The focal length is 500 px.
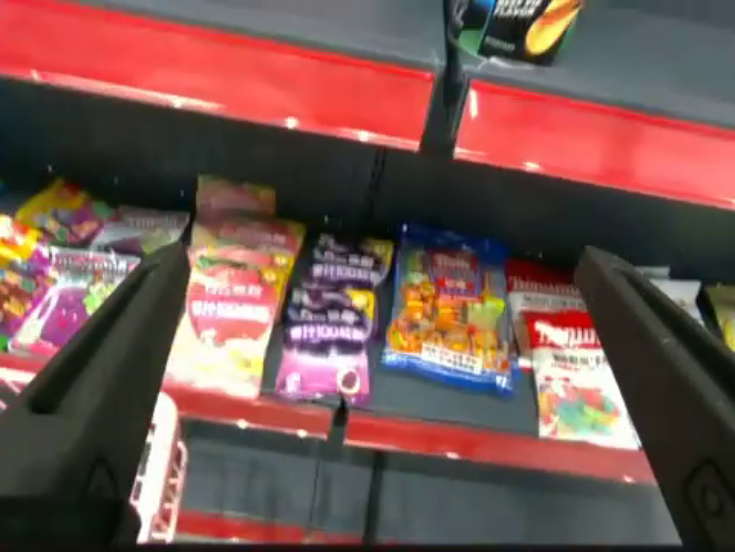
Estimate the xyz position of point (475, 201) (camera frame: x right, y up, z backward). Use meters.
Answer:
(0.156, 0.107, -0.731)

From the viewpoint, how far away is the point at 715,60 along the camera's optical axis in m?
0.331

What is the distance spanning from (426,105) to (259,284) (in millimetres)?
413

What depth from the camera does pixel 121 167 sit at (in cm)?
74.4

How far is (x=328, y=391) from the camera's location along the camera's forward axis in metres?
0.579

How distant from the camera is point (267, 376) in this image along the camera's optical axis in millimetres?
591

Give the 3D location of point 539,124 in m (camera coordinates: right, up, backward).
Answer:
(0.092, 0.081, -0.272)

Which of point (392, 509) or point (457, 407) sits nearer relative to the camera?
point (457, 407)

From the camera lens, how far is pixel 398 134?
274mm

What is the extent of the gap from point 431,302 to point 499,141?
1.308 ft

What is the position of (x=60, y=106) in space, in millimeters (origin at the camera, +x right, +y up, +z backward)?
(-431, 238, -687)

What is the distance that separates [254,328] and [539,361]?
0.360 metres

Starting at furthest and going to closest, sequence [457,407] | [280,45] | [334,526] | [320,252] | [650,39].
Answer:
[334,526]
[320,252]
[457,407]
[650,39]
[280,45]

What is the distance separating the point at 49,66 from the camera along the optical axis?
0.267m

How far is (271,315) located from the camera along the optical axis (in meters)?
0.614

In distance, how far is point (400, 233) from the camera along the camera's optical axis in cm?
73.6

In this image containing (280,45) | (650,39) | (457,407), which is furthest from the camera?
(457,407)

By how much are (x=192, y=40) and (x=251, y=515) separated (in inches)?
32.53

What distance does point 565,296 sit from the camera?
71.8 cm

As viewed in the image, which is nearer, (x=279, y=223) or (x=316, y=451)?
(x=279, y=223)

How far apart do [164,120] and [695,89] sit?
2.041ft

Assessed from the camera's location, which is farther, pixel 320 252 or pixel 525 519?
pixel 525 519

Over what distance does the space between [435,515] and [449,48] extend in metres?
0.874
